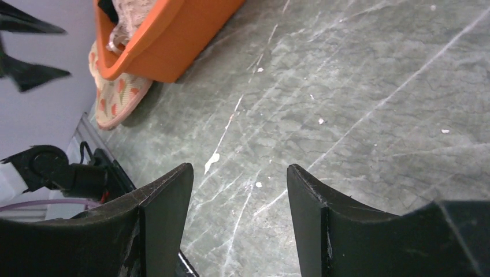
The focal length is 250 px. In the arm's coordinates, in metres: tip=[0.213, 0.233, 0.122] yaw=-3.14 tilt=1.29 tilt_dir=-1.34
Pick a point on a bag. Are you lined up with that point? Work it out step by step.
Bag: pixel (137, 14)
Going straight down, the gripper lands at: (319, 189)
Error right in the picture ≈ -0.202 m
Error up in the picture ≈ 0.251 m
Picture right, in the arm's axes = (cos(yaw), sin(yaw)) = (cos(-3.14), sin(-3.14)) = (-1.000, -0.002)
Picture up, in the arm's axes = (-sin(yaw), cos(yaw)) = (0.002, -1.000)
Move = error right × picture right + error up × picture up = -0.202 × (-1.000, -0.002) + 0.251 × (0.002, -1.000) = (0.203, -0.251) m
Goal = tip + move = (0.213, 0.233) + (0.203, -0.251) = (0.416, -0.018) m
Length of the move = √(0.203² + (-0.251)²) = 0.323 m
Lined up (within 0.02 m)? 0.323 ≥ 0.02, so no
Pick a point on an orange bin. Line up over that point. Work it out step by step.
Orange bin: pixel (182, 23)
Going straight down, the gripper lands at: (319, 189)
Error right in the picture ≈ -0.134 m
Error up in the picture ≈ 0.218 m
Picture right, in the arm's axes = (cos(yaw), sin(yaw)) = (cos(-3.14), sin(-3.14)) = (-1.000, -0.002)
Picture up, in the arm's axes = (-sin(yaw), cos(yaw)) = (0.002, -1.000)
Move = error right × picture right + error up × picture up = -0.134 × (-1.000, -0.002) + 0.218 × (0.002, -1.000) = (0.134, -0.218) m
Goal = tip + move = (0.213, 0.233) + (0.134, -0.218) = (0.347, 0.015) m
Length of the move = √(0.134² + (-0.218)²) = 0.256 m
Lined up before moving (within 0.02 m)? 0.256 ≥ 0.02, so no
